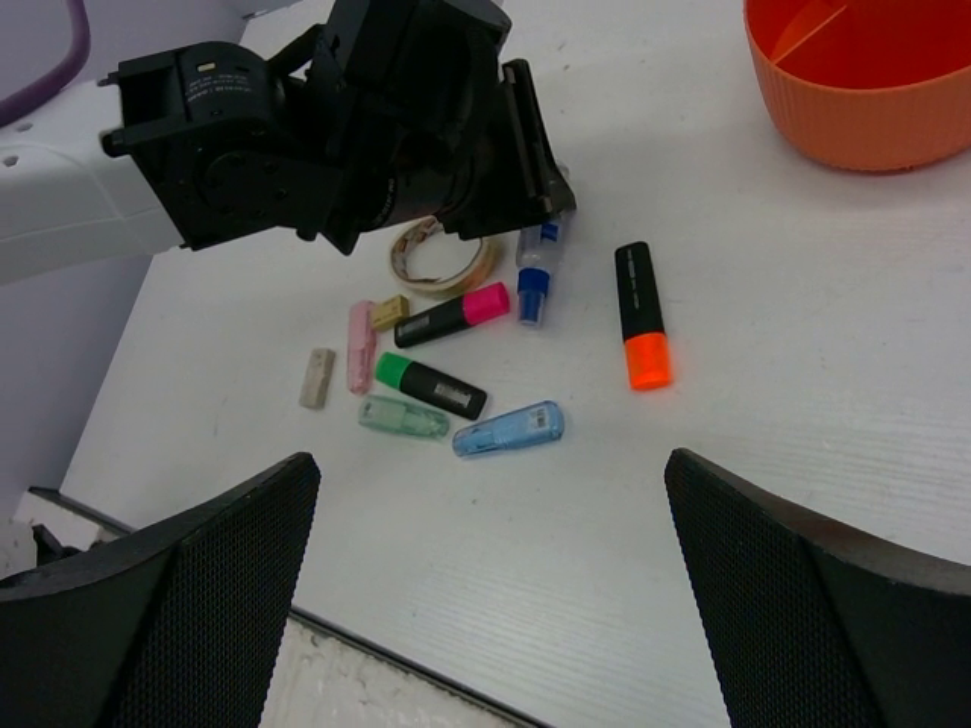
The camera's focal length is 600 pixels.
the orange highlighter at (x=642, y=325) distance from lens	383 millimeters
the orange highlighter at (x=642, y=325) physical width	25 millimeters
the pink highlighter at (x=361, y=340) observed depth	516 millimeters
